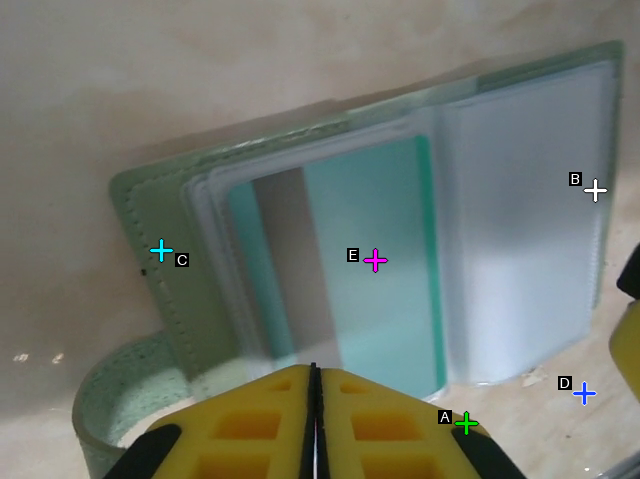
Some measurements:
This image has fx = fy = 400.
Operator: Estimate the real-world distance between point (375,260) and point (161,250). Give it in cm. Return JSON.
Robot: {"estimate_cm": 5.6}
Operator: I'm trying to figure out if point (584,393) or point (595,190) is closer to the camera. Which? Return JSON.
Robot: {"estimate": "point (595,190)"}
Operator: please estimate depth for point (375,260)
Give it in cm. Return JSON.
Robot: {"estimate_cm": 10.9}
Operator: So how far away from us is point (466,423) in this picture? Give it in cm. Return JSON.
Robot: {"estimate_cm": 6.6}
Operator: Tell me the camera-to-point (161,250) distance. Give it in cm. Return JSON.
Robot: {"estimate_cm": 9.1}
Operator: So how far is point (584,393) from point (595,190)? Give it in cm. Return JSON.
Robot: {"estimate_cm": 11.5}
